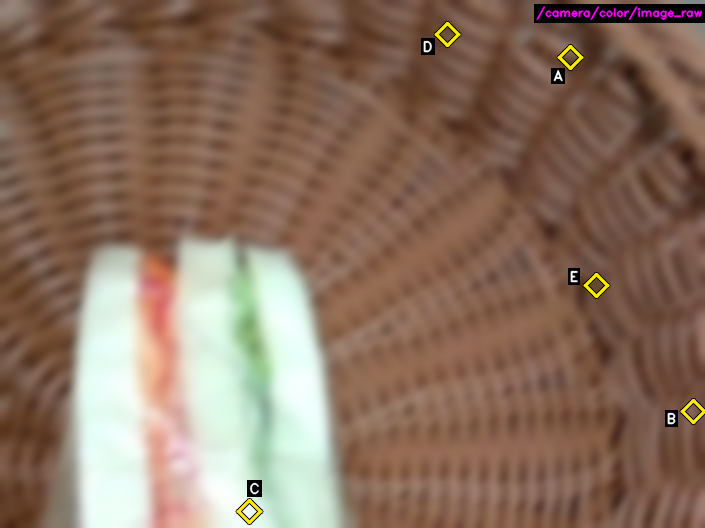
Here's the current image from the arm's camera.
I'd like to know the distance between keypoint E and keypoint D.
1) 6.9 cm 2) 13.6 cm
1
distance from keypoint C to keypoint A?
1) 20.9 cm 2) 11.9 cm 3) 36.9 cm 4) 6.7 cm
2
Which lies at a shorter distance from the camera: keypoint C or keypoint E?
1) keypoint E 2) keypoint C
2
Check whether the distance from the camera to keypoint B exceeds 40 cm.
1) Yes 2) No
2
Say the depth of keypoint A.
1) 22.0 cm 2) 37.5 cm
1
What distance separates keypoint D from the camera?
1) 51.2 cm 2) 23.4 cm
2
